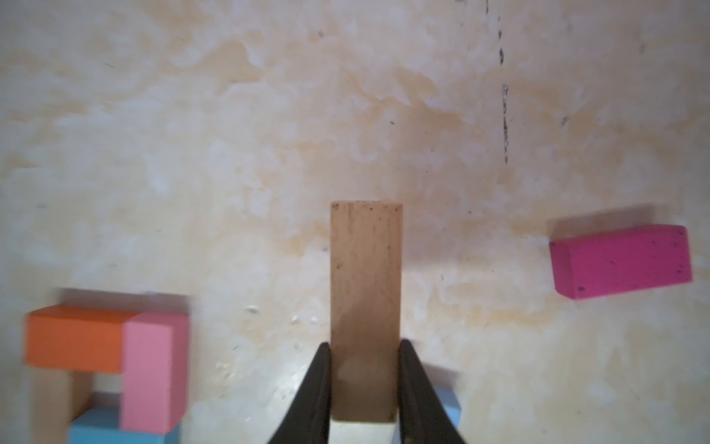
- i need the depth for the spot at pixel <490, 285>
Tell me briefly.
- Looks like 14.9 cm.
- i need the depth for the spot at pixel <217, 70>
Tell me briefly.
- Looks like 15.2 cm.
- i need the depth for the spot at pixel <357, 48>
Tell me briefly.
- Looks like 14.9 cm.
